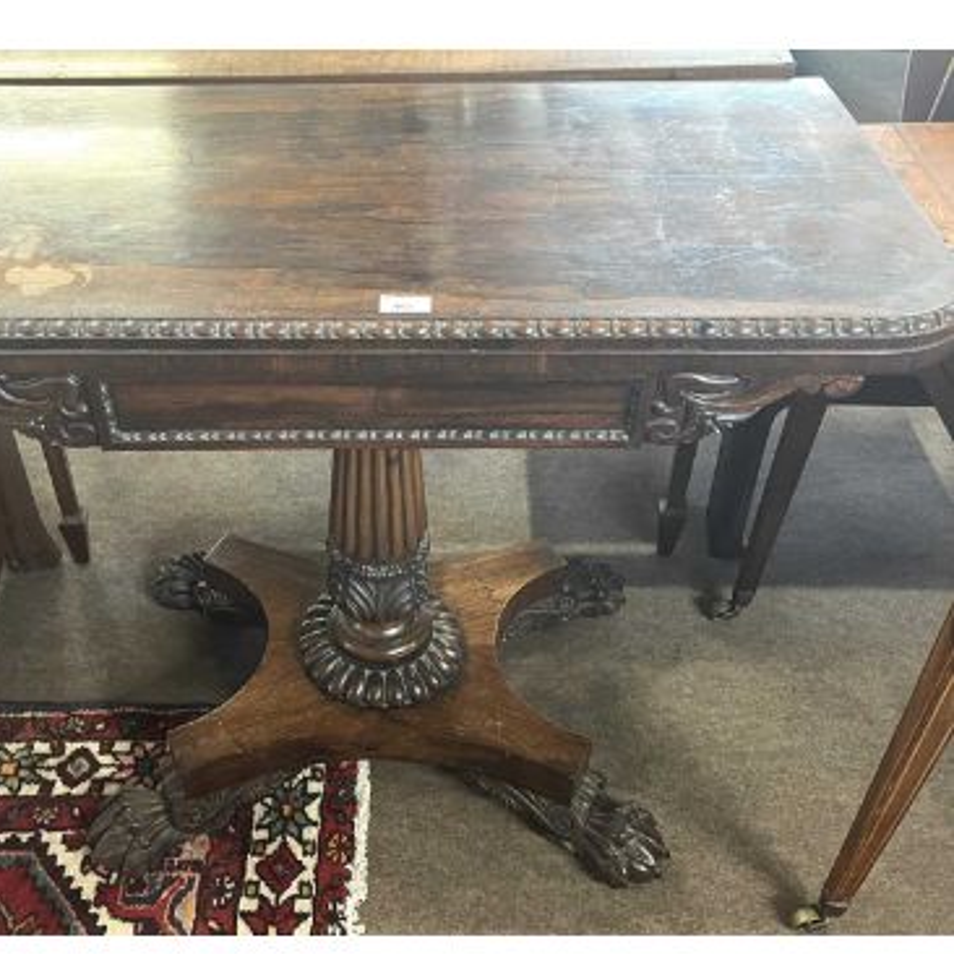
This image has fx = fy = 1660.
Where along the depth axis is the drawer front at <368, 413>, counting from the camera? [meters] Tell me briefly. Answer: The camera is separated from the drawer front at <368, 413> by 1.257 m.
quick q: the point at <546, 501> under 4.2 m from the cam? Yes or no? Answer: Yes.
